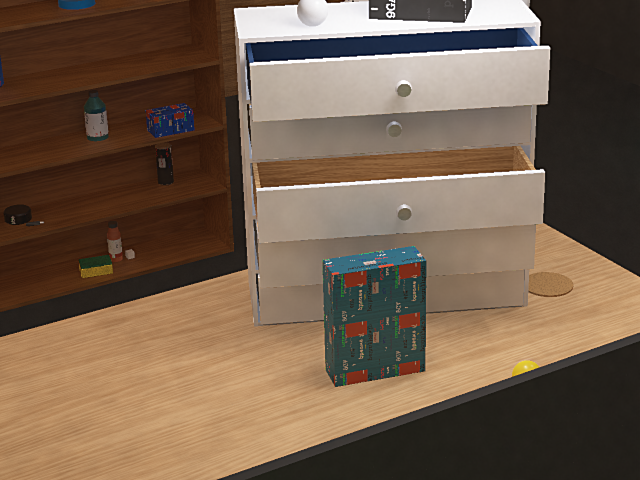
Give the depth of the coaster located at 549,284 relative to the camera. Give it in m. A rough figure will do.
2.7 m
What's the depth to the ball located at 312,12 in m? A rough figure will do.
2.4 m
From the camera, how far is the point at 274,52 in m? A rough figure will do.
2.4 m
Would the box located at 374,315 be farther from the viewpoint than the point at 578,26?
nope
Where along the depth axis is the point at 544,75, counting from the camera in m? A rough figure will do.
2.3 m
